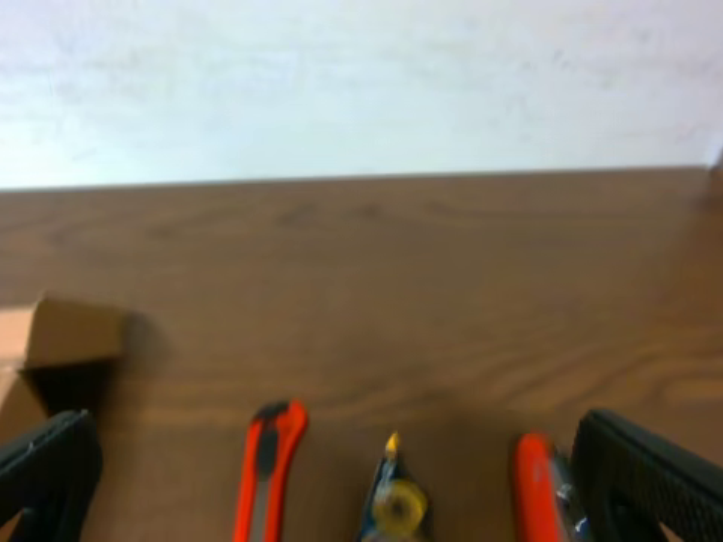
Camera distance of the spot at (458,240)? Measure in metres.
Somewhere near 0.501m.

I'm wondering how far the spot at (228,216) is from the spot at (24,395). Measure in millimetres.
Just about 304mm.

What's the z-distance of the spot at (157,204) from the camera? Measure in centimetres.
Its depth is about 53.2cm.

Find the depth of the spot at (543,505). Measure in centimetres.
Maybe 27.6cm.

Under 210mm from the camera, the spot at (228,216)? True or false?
False

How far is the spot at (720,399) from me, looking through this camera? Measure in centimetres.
That's 36.4cm.

